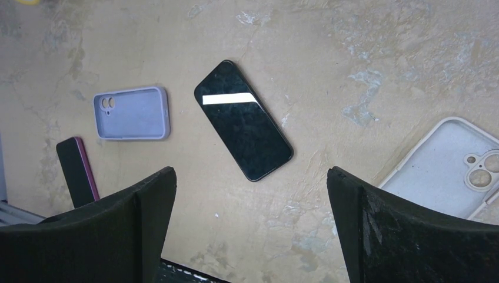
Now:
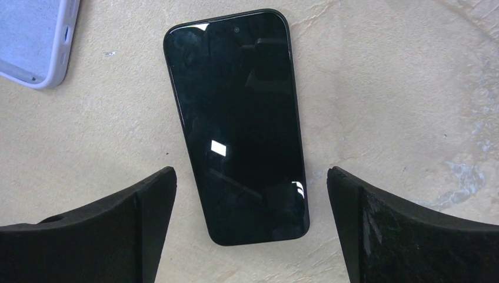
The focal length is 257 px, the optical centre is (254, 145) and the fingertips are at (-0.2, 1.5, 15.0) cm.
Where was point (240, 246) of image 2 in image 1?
[265, 179]
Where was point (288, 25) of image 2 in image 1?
[232, 62]
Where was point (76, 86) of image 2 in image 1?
[174, 132]
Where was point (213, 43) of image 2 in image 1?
[210, 86]
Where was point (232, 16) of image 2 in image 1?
[212, 71]
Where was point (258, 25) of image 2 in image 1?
[222, 68]
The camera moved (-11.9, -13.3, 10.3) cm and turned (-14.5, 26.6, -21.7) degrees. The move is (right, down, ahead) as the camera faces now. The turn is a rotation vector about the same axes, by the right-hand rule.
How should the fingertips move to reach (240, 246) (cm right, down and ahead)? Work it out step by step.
Same point in image 1: (265, 179)
Lens distortion: small
Corrected for the turn = (265, 179) rotated by (14.5, -26.6, 21.7) degrees = (139, 91)
Disparity in y = 91 - 246 = -155 px
Pixels from centre = 91 - 145 = -54 px
Depth = (focal length * move down - pixels from centre * move ahead) / disparity = (257 * (-13.3) - (-54) * 10.3) / (-155) = (-3418.1 - (-556.2)) / (-155) = -2861.9 / (-155) = 18.5 cm
Right of the camera = (x - centre x) * depth / focal length = (240 - 254) * 18.5 / 257 = -1.0 cm
Down from the camera = (y - centre y) * depth / focal length = (246 - 145) * 18.5 / 257 = 7.3 cm
From the fingertips = (right, down, depth) - fingertips = (-1.0, 7.3, 18.5) - (-0.2, 1.5, 15.0) = (-0.8, 5.8, 3.5) cm
Between the fingers? no
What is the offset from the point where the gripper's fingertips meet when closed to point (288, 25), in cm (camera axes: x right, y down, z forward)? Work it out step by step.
Same point in image 1: (232, 62)
Lens distortion: small
Corrected for the turn = (232, 62) rotated by (14.5, -26.6, 21.7) degrees = (146, -66)
Disparity in x = 146 - 288 = -142 px
Pixels from centre = 146 - 254 = -108 px
Depth = (focal length * move right - pixels from centre * move ahead) / disparity = (257 * (-11.9) - (-108) * 10.3) / (-142) = (-3058.3 - (-1112.4)) / (-142) = -1945.9 / (-142) = 13.7 cm
Right of the camera = (x - centre x) * depth / focal length = (288 - 254) * 13.7 / 257 = 1.8 cm
Down from the camera = (y - centre y) * depth / focal length = (25 - 145) * 13.7 / 257 = -6.4 cm
From the fingertips = (right, down, depth) - fingertips = (1.8, -6.4, 13.7) - (-0.2, 1.5, 15.0) = (2.0, -7.9, -1.3) cm
Between the fingers? no
